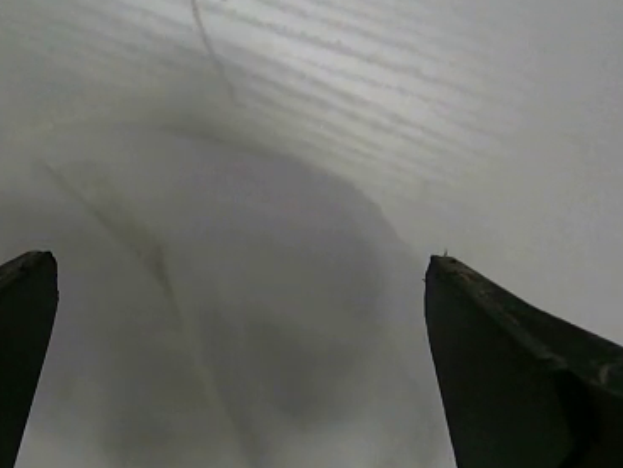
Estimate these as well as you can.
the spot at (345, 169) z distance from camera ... 20.7 centimetres
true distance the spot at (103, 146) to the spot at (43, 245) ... 3.6 centimetres
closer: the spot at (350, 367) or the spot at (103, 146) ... The spot at (103, 146)
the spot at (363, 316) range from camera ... 22.0 centimetres
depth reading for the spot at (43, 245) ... 19.8 centimetres
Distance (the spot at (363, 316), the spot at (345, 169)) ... 4.9 centimetres
